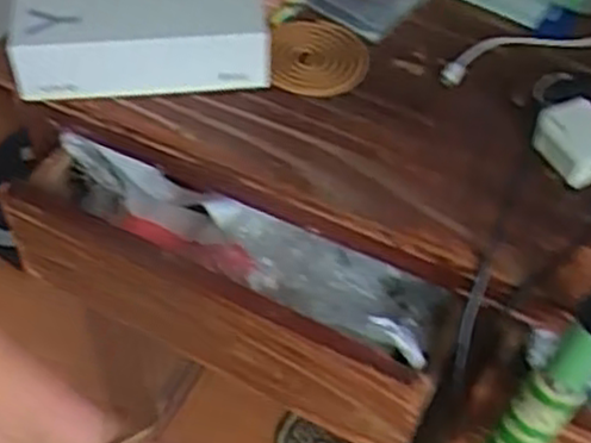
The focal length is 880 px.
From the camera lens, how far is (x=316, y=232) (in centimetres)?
68.0

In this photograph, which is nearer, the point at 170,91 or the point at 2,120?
the point at 170,91

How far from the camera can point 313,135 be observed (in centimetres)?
66.0

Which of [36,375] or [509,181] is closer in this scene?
[36,375]

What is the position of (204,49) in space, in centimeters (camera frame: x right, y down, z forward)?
(-6.8, -12.8, 65.8)

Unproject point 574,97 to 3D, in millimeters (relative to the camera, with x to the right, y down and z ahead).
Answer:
(208, -92, 656)

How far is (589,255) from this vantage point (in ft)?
1.944

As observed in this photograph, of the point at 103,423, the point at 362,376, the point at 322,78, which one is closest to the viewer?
the point at 103,423

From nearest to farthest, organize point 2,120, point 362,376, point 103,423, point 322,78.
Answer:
point 103,423 → point 362,376 → point 322,78 → point 2,120

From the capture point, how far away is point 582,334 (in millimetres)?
540

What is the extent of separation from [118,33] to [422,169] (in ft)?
0.802

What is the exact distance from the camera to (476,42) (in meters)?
0.731

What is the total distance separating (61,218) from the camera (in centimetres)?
69.1

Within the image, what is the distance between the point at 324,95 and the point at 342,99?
0.015 metres

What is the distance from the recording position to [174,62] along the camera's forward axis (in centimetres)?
66.1

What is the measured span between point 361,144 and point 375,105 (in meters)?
0.048

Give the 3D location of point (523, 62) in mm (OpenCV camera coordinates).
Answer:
(189, -132, 731)

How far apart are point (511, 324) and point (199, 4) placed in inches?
13.14

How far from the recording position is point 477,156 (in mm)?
635

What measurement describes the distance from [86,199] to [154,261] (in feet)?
0.441

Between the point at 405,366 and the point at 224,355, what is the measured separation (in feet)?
0.534

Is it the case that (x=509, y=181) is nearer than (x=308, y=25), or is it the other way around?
(x=509, y=181)

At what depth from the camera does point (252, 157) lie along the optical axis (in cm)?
64.3
